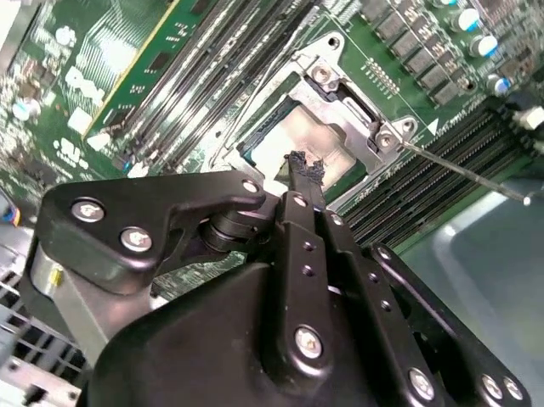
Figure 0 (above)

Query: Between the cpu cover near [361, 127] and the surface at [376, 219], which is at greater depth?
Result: the surface at [376, 219]
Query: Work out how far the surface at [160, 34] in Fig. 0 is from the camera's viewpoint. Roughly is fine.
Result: ~0.13 m
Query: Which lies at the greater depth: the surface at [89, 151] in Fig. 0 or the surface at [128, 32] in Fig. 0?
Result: the surface at [89, 151] in Fig. 0
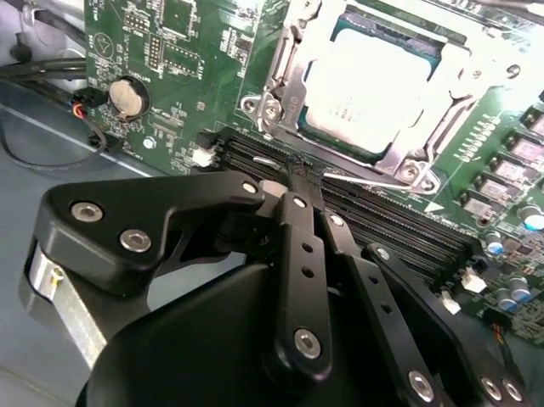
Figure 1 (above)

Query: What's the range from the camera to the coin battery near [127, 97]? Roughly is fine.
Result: ~0.18 m
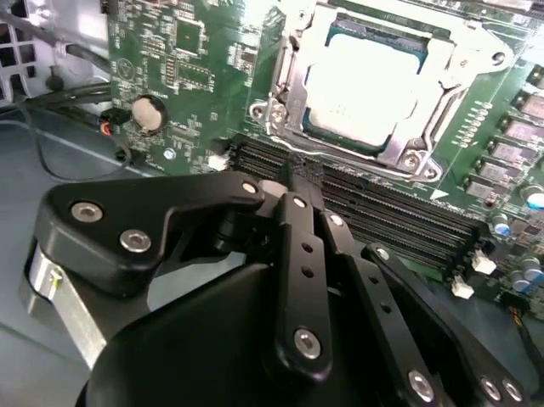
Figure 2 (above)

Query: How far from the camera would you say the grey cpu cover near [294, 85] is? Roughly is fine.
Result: ~0.16 m
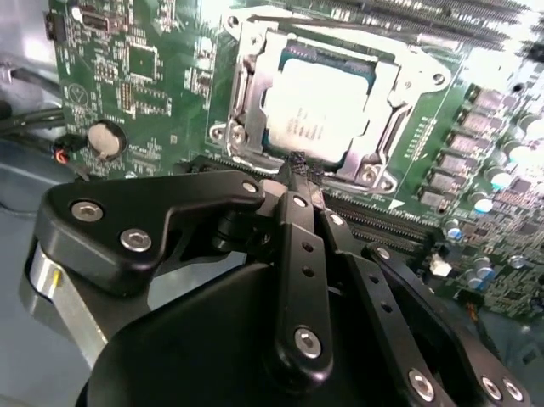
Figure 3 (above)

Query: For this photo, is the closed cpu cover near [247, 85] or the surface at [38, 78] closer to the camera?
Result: the closed cpu cover near [247, 85]
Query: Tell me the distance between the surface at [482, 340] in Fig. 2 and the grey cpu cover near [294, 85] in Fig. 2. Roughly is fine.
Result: ~0.16 m
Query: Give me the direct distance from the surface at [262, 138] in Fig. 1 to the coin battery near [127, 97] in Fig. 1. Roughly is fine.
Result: ~0.08 m
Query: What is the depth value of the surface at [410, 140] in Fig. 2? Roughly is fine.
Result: ~0.16 m
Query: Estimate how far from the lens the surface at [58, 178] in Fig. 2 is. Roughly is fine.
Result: ~0.20 m
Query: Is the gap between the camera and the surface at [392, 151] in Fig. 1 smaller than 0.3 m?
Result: yes
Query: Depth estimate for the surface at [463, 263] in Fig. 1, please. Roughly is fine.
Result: ~0.16 m
